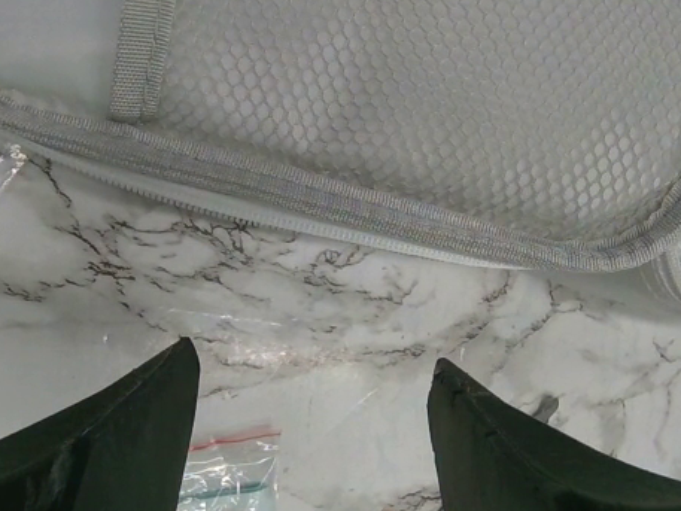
Depth of the spot at pixel [136, 58] from the viewer in cm? Roughly is fine.
approx. 14 cm

Need depth of the spot at pixel [224, 167] from the camera. I need it in cm. Roughly is fine.
approx. 15 cm

Roughly how far is the spot at pixel [413, 456] from the spot at pixel [163, 483] in the actual scene in cm? Roughly is fine.
approx. 17 cm

Let me know the depth of the spot at pixel [35, 240]. I need it in cm. Roughly is fine.
approx. 18 cm

How far is the spot at pixel [413, 456] from where the picture was taken in cm? Roughly is fine.
approx. 26 cm

How far away does the spot at pixel [380, 344] sit from the point where this was shot in cm? Roughly is fine.
approx. 24 cm

Based on this photo, what's the distance between the spot at pixel [224, 167] and the spot at pixel [35, 240] in cm? Roughly is fine.
approx. 7 cm

